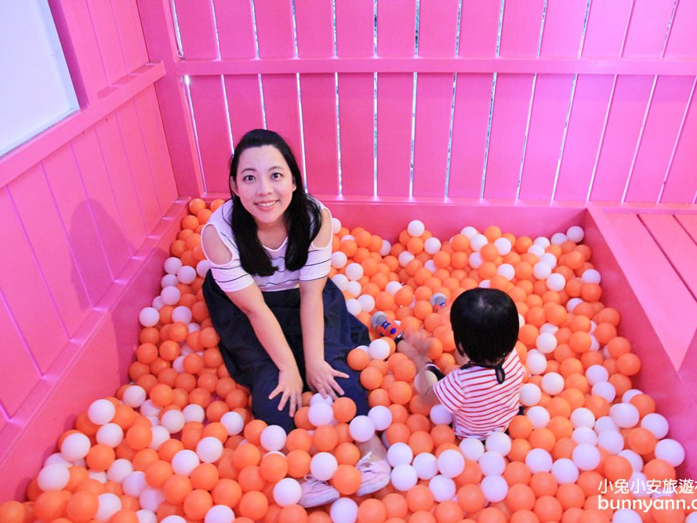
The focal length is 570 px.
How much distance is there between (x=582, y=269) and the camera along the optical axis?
7.96 feet

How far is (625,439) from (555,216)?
1145mm

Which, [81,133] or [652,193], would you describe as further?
[652,193]

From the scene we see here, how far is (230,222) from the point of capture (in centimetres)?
180

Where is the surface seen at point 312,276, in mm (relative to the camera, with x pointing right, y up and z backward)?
(-118, -49, -1872)

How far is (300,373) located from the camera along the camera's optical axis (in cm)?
196

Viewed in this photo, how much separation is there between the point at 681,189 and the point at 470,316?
5.53 feet

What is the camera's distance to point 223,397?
6.51 ft

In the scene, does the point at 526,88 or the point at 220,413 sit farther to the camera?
the point at 526,88

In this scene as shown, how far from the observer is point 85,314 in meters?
1.96

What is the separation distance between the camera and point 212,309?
2.10 metres

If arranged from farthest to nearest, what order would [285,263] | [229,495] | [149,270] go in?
[149,270]
[285,263]
[229,495]

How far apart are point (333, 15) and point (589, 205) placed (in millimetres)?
1388

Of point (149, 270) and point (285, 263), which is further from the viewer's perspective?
point (149, 270)

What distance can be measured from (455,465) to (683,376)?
73 centimetres

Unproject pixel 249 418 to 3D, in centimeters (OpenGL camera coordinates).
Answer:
(-33, -53, -192)

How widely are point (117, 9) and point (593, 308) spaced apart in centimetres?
216

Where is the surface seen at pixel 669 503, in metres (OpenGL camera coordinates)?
(0.86, -0.64, -1.50)

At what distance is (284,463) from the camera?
1.61 meters

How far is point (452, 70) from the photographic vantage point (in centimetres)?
234

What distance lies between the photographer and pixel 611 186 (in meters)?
2.57

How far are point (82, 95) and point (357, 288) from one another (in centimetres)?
122

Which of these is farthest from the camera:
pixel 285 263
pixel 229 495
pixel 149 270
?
pixel 149 270
